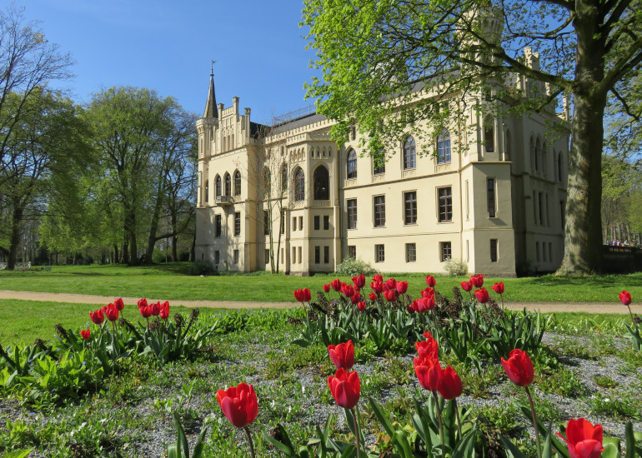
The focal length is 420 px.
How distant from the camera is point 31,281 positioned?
66.6ft

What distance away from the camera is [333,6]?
13703 mm

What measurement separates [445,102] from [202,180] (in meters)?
28.9

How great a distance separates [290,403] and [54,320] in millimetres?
7214

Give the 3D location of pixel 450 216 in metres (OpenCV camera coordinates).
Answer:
(8.08, -0.81, 25.92)

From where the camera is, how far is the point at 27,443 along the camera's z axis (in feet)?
10.1

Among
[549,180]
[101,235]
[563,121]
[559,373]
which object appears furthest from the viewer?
[101,235]

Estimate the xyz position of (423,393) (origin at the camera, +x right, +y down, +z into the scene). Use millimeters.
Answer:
(895, 1431, 3613)

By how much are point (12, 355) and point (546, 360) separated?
5839 millimetres

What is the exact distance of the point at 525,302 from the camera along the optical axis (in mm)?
11531

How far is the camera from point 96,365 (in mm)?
4348

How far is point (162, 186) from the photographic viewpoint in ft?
135

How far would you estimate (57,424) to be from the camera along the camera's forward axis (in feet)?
11.0

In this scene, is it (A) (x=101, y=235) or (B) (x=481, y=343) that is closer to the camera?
(B) (x=481, y=343)

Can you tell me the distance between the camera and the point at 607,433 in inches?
110

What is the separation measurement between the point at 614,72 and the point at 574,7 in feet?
11.0

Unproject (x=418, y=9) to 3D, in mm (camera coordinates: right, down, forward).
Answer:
(3302, -7468, 14133)

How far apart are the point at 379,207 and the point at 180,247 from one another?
47152mm

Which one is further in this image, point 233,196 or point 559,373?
point 233,196

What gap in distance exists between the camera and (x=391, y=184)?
1122 inches

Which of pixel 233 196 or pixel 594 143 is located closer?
pixel 594 143

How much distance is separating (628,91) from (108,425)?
22391 mm

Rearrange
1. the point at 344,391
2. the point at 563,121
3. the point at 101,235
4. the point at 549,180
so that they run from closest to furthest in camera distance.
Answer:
the point at 344,391, the point at 563,121, the point at 549,180, the point at 101,235
